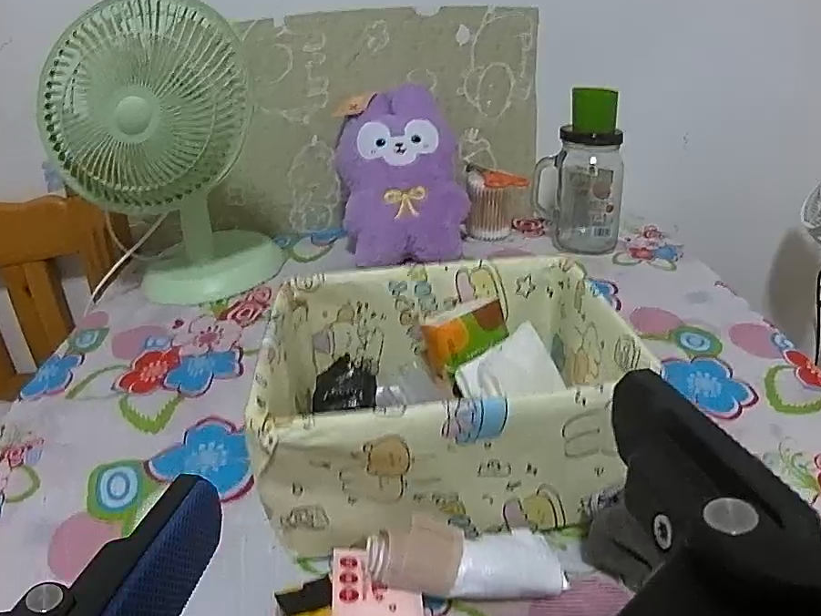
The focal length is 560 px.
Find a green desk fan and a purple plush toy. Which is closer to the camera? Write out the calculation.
Green desk fan: pixel (142, 84), depth ≈ 40.5 cm
Purple plush toy: pixel (395, 149), depth ≈ 60.2 cm
Comparison: 40.5 < 60.2
Closer to the camera: green desk fan
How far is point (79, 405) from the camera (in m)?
0.39
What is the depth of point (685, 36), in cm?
66.5
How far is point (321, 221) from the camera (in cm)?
73.1
